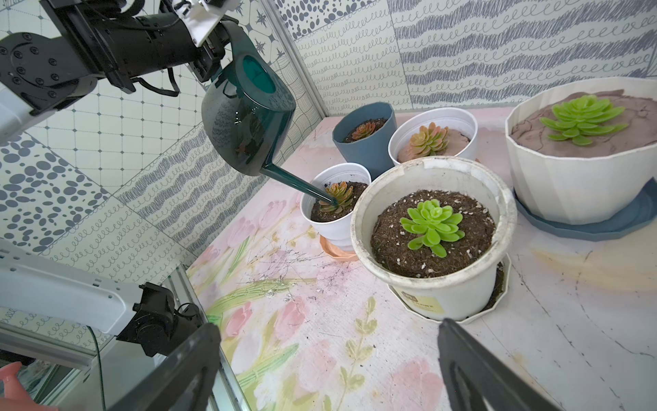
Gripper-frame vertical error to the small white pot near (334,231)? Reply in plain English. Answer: For the arm to point straight at the small white pot near (334,231), its up/down shift in the gripper frame is 4.5 inches down.
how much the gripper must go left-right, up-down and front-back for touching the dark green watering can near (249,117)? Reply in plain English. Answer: It's 4.5 inches left, 1.6 inches up and 11.4 inches forward.
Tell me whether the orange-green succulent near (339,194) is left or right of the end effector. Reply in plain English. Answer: The answer is right.
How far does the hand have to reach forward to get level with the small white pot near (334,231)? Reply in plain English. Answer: Something like 9.6 inches.
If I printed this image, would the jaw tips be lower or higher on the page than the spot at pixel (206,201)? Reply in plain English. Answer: In the image, the jaw tips appear lower than the spot at pixel (206,201).
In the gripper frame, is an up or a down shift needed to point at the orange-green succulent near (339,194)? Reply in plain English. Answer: For pointing at the orange-green succulent near (339,194), the required vertical shift in the end effector's frame is down.
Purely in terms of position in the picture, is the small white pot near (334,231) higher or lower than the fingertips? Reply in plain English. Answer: In the picture, the small white pot near (334,231) appears higher than the fingertips.
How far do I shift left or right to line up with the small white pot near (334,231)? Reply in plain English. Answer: 0.5 inches right, roughly.
